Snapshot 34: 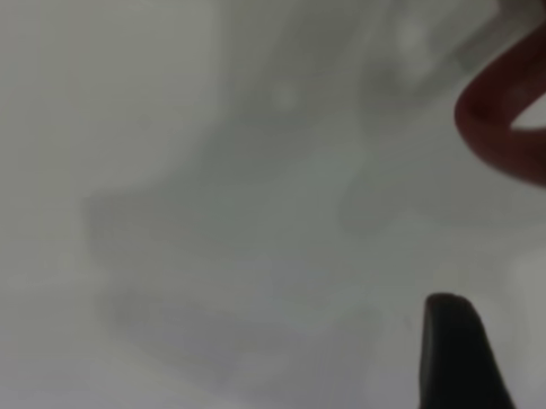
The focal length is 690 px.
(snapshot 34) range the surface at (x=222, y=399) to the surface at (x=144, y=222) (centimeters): 7.1
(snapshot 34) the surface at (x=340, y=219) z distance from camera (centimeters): 22.5
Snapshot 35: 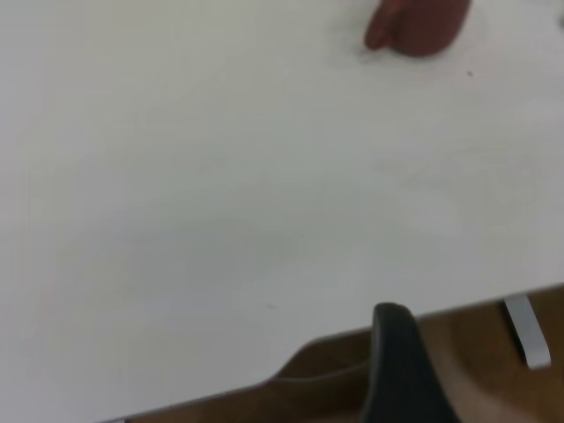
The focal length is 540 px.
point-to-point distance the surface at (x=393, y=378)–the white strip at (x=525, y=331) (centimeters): 130.8
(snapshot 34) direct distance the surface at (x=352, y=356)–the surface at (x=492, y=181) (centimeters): 7.7
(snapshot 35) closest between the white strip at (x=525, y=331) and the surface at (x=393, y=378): surface at (x=393, y=378)
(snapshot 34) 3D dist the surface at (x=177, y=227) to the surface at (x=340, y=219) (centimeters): 5.3
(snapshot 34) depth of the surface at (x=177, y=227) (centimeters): 22.5
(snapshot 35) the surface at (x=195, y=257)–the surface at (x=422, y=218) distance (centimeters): 22.0
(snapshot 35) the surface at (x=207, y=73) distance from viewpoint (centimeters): 57.6
